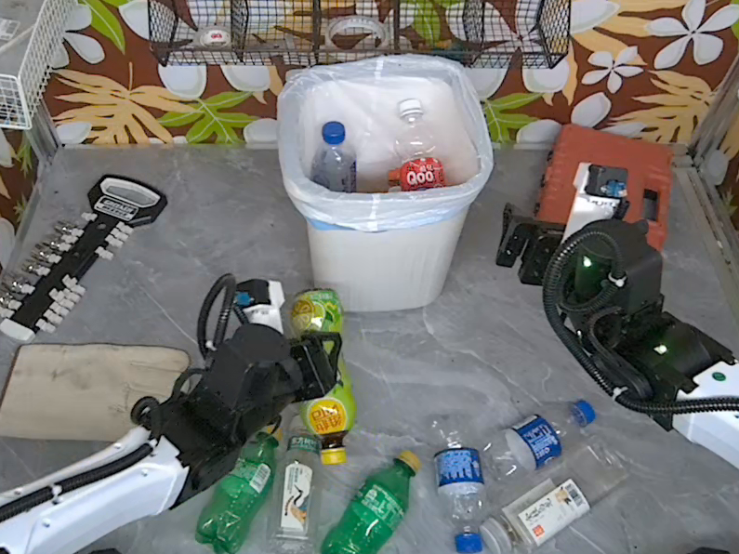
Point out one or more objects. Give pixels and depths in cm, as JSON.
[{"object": "black screwdriver bit holder", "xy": [30, 304], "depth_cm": 101.4}, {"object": "blue cap water bottle", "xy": [534, 441], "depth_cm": 84.3}, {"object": "clear tape roll", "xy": [352, 29], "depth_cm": 99.7}]
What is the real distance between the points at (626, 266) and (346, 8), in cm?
60.3
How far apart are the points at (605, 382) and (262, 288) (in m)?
0.370
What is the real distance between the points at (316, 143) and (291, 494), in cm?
45.5
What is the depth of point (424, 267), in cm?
91.2
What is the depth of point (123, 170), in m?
1.211
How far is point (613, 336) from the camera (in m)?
0.603
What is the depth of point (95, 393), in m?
0.921
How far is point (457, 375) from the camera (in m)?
0.957
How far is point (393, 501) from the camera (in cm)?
79.4
